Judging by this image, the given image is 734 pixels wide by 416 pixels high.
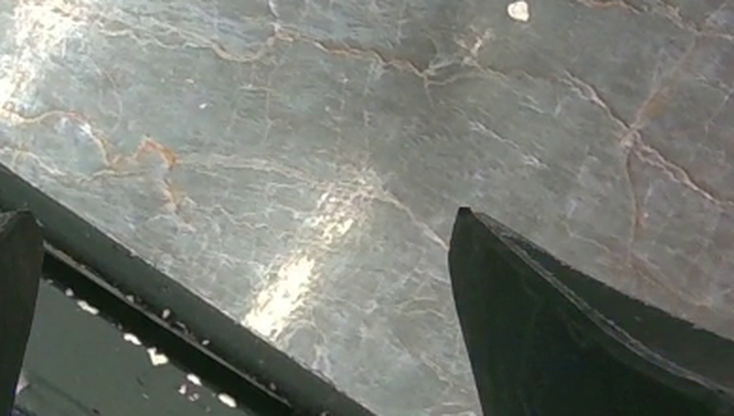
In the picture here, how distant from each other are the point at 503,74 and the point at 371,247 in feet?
0.249

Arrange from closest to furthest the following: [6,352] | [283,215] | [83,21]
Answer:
[6,352]
[83,21]
[283,215]

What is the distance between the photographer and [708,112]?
27.8 cm

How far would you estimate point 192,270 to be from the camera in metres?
0.299

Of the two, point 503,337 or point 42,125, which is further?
point 42,125

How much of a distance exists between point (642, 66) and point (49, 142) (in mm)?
205

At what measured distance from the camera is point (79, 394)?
1.037 ft

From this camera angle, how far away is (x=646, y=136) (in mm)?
281

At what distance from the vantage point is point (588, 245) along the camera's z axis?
0.966 ft

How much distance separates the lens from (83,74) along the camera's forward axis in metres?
0.273

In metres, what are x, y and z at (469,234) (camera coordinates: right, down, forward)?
(0.017, 0.004, 0.142)

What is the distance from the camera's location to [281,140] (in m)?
0.281

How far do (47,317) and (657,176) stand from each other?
0.227 metres

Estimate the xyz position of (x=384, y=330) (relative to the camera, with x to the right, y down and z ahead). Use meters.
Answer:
(0.005, 0.044, 0.307)

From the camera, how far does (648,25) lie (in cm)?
26.8

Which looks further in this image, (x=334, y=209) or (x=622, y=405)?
(x=334, y=209)

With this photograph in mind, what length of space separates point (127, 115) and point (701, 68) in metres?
0.191

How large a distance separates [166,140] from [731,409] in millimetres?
237

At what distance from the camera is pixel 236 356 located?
1.039ft

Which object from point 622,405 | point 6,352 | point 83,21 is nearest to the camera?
point 622,405

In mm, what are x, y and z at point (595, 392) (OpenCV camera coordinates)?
(24, 20, 94)

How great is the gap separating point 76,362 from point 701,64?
0.248 m

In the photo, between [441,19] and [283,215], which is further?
[283,215]
